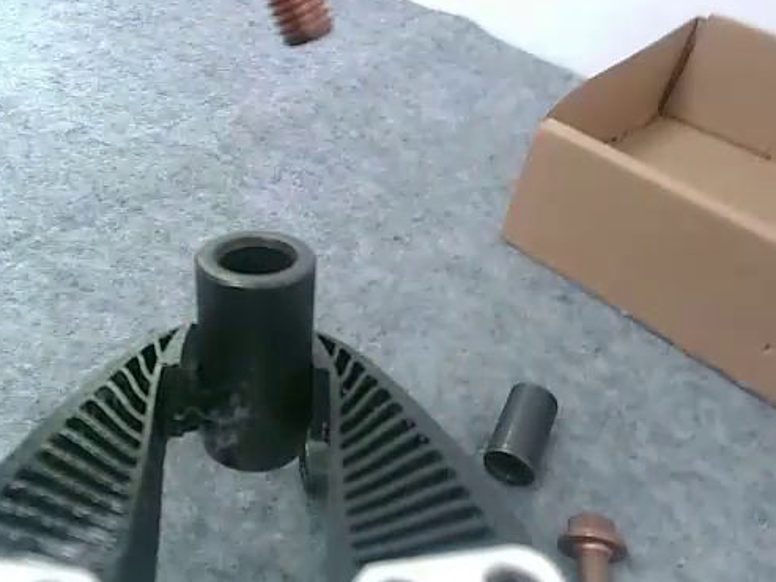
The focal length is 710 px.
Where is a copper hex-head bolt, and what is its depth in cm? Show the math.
Location: (589, 540)
Opposite edges: (580, 569), (624, 544)
Size in pixels = √((624 − 580)² + (569 − 544)²) = 51 px
Physical size ≈ 1.6 cm
Distance from the camera = focal length × physical size / size in pixels = 710 × 1.6 / 51 = 22.3 cm
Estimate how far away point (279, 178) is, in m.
0.37
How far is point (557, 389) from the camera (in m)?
0.28
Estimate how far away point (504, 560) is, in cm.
7.6
